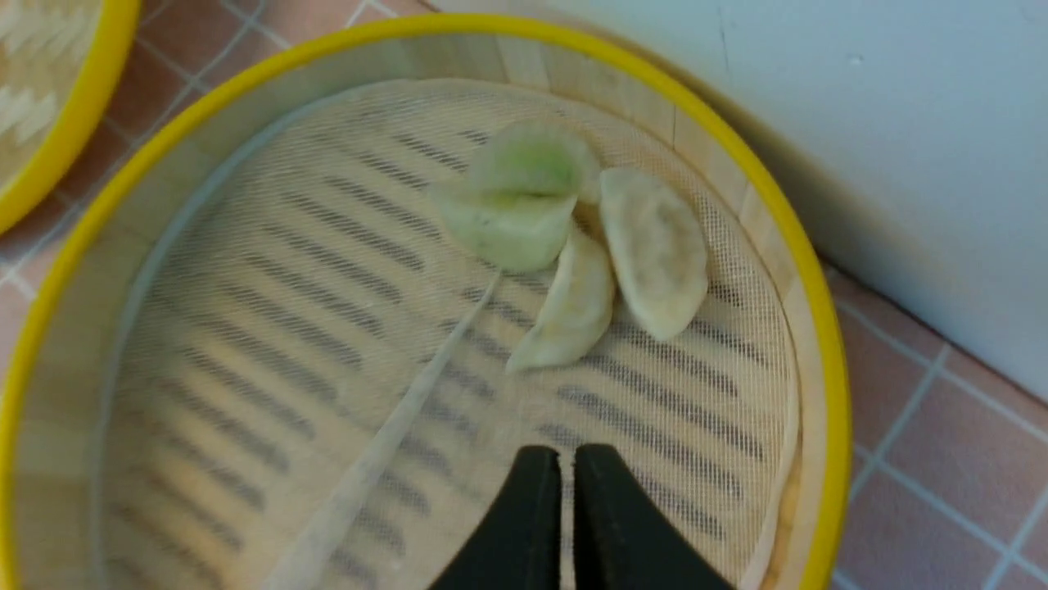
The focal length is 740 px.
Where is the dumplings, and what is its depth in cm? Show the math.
Position in the image: (573, 311)
Endpoints: (546, 366), (605, 247)
Span in the image = sqrt((605 - 546)**2 + (366 - 247)**2) = 133 px
True span ~ 4.6 cm
Distance from the camera = focal length * true span / span in the image = 740 * 4.6 / 133 = 25.6 cm
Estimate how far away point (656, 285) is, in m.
0.250
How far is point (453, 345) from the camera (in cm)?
26.3
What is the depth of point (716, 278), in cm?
25.3
